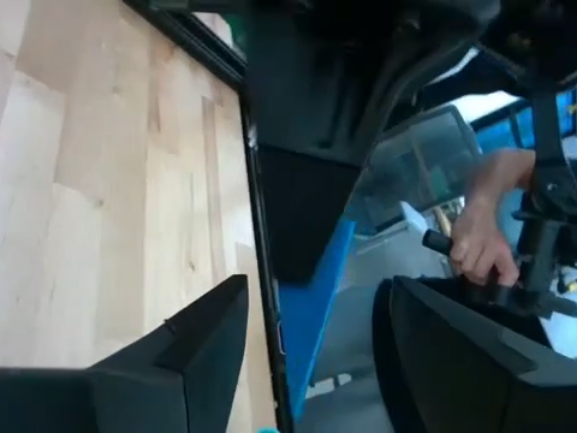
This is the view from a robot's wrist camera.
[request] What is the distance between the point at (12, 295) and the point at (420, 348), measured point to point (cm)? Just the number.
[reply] 29.8
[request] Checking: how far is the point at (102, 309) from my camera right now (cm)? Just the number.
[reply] 32.9
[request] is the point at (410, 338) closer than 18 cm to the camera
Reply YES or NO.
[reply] YES
